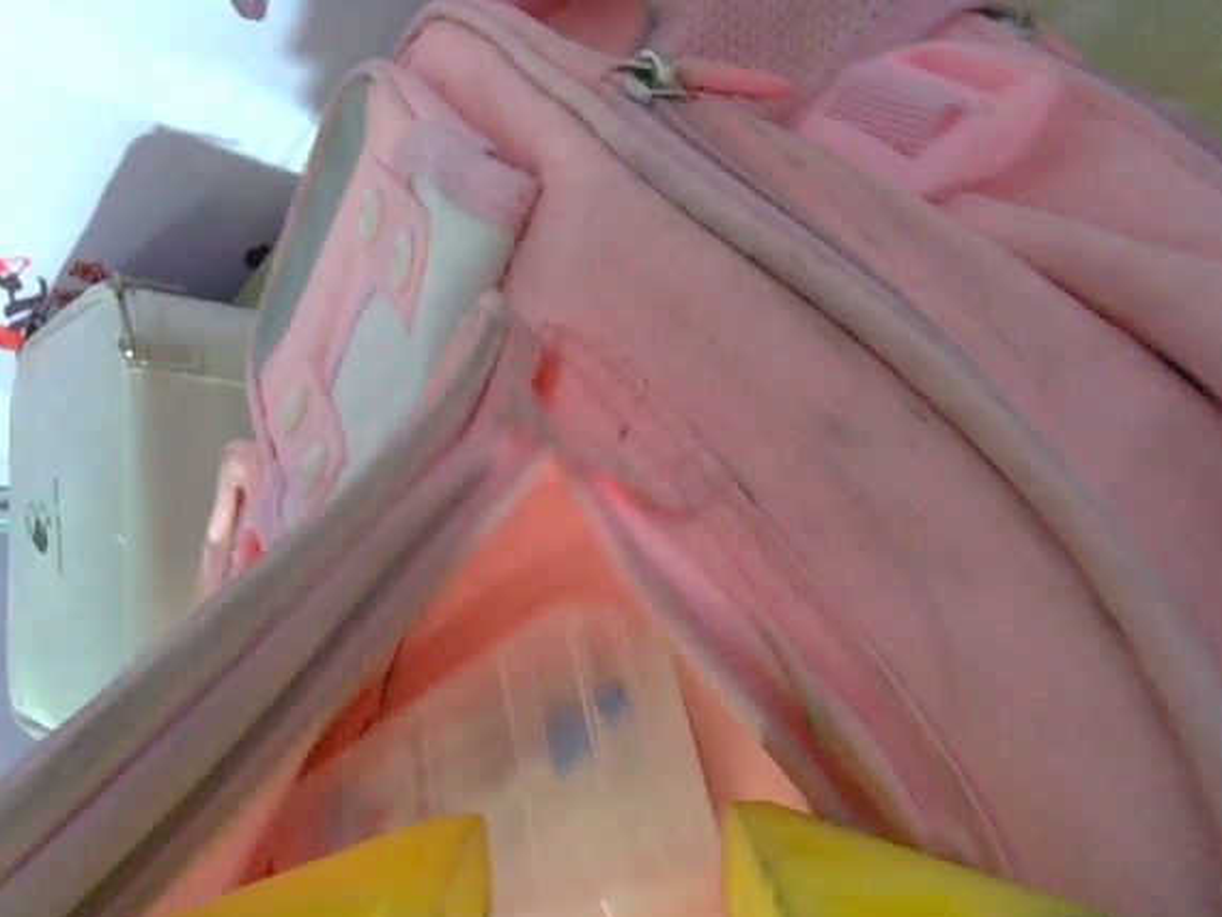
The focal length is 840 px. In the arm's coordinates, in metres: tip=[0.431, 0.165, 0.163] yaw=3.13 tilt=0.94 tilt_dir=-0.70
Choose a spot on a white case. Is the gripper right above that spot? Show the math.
White case: pixel (132, 399)
Going straight down, the gripper lands at: (808, 786)
Gap right in the picture ≈ -0.369 m
Gap up in the picture ≈ 0.132 m
Picture right, in the arm's axes = (cos(yaw), sin(yaw)) = (cos(3.13), sin(3.13)) = (-1.000, 0.012)
Picture up, in the arm's axes = (-sin(yaw), cos(yaw)) = (-0.012, -1.000)
Move = gap right × picture right + gap up × picture up = -0.369 × (-1.000, 0.012) + 0.132 × (-0.012, -1.000) = (0.367, -0.136) m
Target = tip + move = (0.431, 0.165) + (0.367, -0.136) = (0.798, 0.029) m
Length of the move = √(0.367² + (-0.136)²) = 0.391 m
Lined up (within 0.02 m)? 0.391 ≥ 0.02, so no
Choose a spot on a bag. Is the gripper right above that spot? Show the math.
Bag: pixel (876, 349)
Going straight down, the gripper lands at: (808, 786)
Gap right in the picture ≈ 0.013 m
Gap up in the picture ≈ 0.062 m
Picture right, in the arm's axes = (cos(yaw), sin(yaw)) = (cos(3.13), sin(3.13)) = (-1.000, 0.012)
Picture up, in the arm's axes = (-sin(yaw), cos(yaw)) = (-0.012, -1.000)
Move = gap right × picture right + gap up × picture up = 0.013 × (-1.000, 0.012) + 0.062 × (-0.012, -1.000) = (-0.014, -0.062) m
Target = tip + move = (0.431, 0.165) + (-0.014, -0.062) = (0.417, 0.103) m
Length of the move = √((-0.014)² + (-0.062)²) = 0.064 m
Lined up (within 0.02 m)? 0.064 ≥ 0.02, so no
